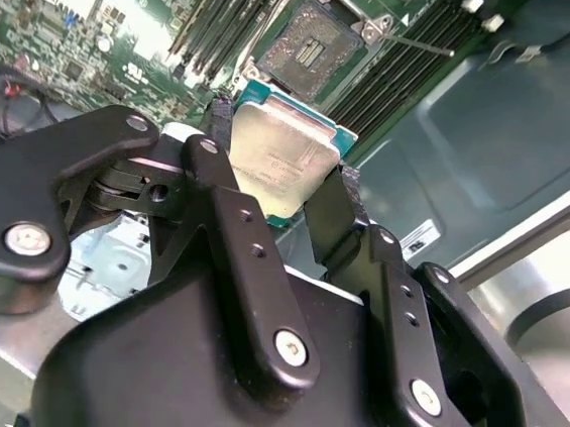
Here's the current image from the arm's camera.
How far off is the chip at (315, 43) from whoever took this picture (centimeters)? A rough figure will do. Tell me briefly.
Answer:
28 cm from the camera.
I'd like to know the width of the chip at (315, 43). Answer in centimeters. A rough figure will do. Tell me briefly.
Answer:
Around 6 cm, I'd say.
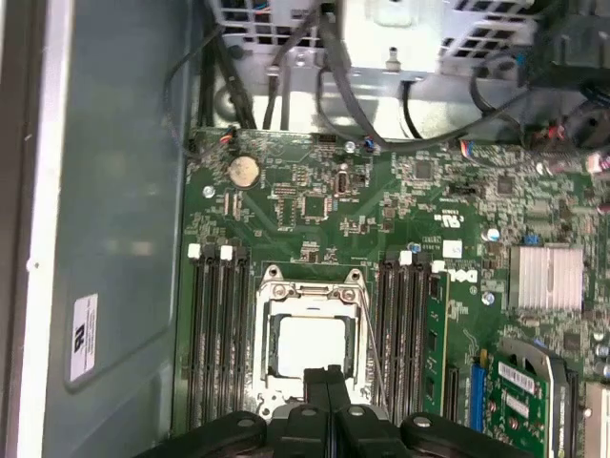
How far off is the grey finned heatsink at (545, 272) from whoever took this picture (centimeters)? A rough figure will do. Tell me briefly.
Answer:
25 cm from the camera.
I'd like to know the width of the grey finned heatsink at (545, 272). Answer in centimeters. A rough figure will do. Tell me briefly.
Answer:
Around 5 cm, I'd say.
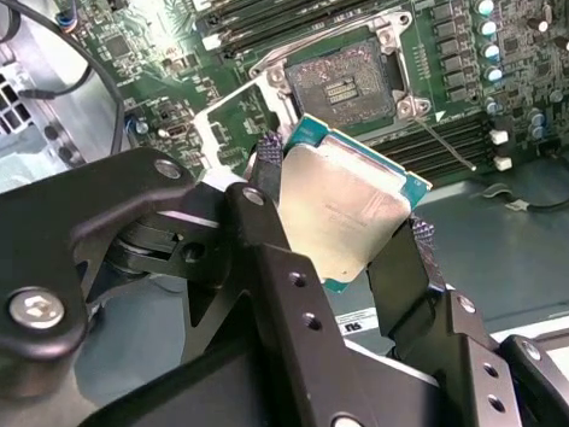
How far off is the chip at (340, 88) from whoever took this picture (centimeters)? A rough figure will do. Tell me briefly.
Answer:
30 cm from the camera.
